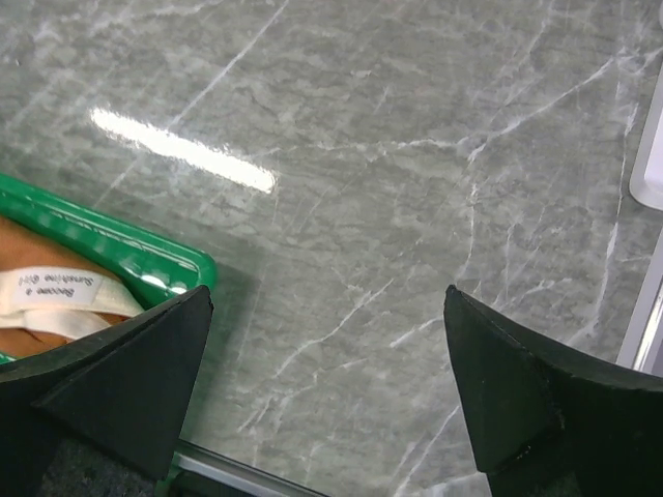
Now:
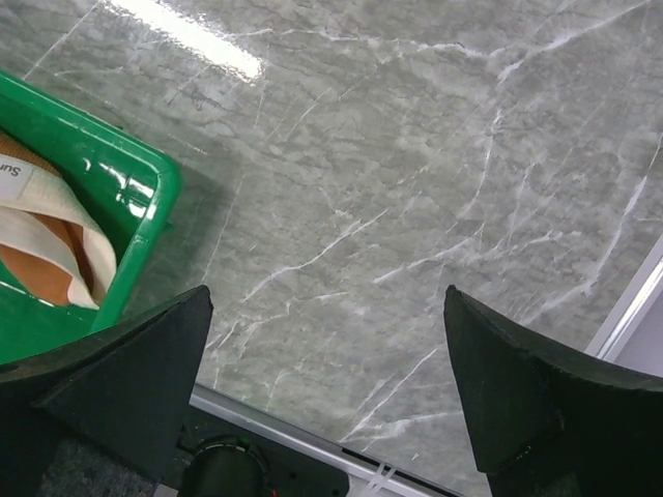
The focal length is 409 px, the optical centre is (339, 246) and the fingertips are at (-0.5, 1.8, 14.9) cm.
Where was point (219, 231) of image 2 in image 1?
[249, 315]
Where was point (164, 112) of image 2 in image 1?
[199, 221]
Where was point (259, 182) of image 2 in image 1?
[280, 269]
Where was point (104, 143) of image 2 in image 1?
[154, 250]
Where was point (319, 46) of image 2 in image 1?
[318, 155]
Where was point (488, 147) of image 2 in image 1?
[471, 216]
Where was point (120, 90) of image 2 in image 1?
[164, 209]
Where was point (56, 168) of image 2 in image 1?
[118, 276]
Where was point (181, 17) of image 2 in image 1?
[210, 148]
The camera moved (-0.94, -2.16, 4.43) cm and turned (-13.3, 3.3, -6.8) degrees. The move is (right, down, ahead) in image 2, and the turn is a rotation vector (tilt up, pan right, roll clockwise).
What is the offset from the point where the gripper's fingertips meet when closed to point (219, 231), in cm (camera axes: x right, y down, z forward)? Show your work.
In image 1: (249, 315)
Lens distortion: small
Corrected for the turn = (249, 315) rotated by (13.3, -3.3, 6.8) degrees = (223, 207)
Disparity in y = 207 − 231 = -24 px
Pixels from centre = 207 − 246 = -39 px
Depth = (focal length × move down − pixels from centre × move ahead) / disparity = (409 × (-2.16) − (-39) × 4.43) / (-24) = (-883.44 − (-172.77)) / (-24) = -710.67 / (-24) = 29.6 cm
Right of the camera = (x − centre x) × depth / focal length = (219 − 339) × 29.6 / 409 = -8.7 cm
Down from the camera = (y − centre y) × depth / focal length = (231 − 246) × 29.6 / 409 = -1.1 cm
Offset = (right, down, depth) − fingertips = (-8.7, -1.1, 29.6) − (-0.5, 1.8, 14.9) = (-8.2, -2.9, 14.7) cm
Would closing now pinch that exact spot? no
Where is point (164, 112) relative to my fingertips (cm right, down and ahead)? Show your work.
In image 1: (199, 221)
Lens distortion: small, but there's too little parallax to triangulate reliably
Depth by eye ≈ 28.7 cm
Right of the camera ≈ -12.4 cm
Down from the camera ≈ -9.5 cm
Offset = (right, down, depth) − fingertips = (-12.4, -9.5, 28.7) − (-0.5, 1.8, 14.9) = (-11.9, -11.3, 13.8) cm
Would closing now pinch that exact spot? no
